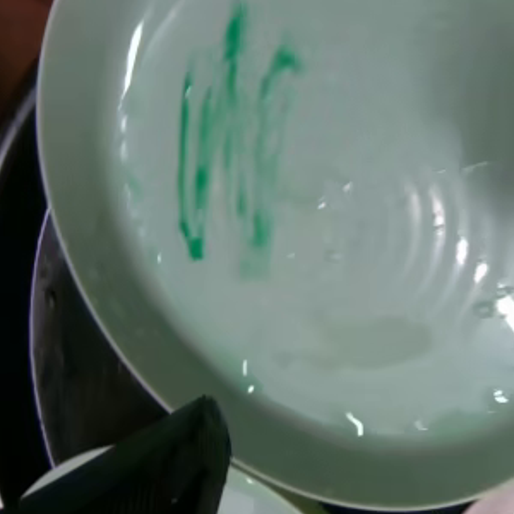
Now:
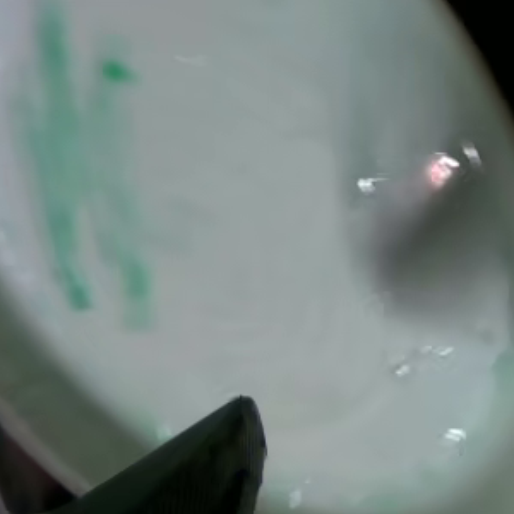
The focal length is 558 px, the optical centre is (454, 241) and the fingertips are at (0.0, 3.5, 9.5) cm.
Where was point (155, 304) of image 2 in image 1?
[268, 255]
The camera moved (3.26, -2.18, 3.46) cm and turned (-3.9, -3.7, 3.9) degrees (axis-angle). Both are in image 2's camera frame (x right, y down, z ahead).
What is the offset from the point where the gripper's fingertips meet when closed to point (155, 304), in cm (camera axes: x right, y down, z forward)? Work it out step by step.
Match in image 1: (268, 255)
Lens distortion: small
Without the rotation = (268, 255) rotated by (3.9, 3.7, -3.9) degrees = (307, 228)
Parallax in x = 307 - 155 = 152 px
Pixels from centre = 307 - 454 = -147 px
Depth = (focal length * move right - pixels from centre * move ahead) / parallax = (558 * 3.26 - (-147) * 3.46) / 152 = (1819.08 - (-508.62)) / 152 = 2327.7 / 152 = 15.3 cm
Right of the camera = (x - centre x) * depth / focal length = (155 - 454) * 15.3 / 558 = -8.2 cm
Down from the camera = (y - centre y) * depth / focal length = (304 - 241) * 15.3 / 558 = 1.7 cm
Offset = (right, down, depth) - fingertips = (-8.2, 1.7, 15.3) - (0.0, 3.5, 9.5) = (-8.2, -1.8, 5.8) cm
Between the fingers? no
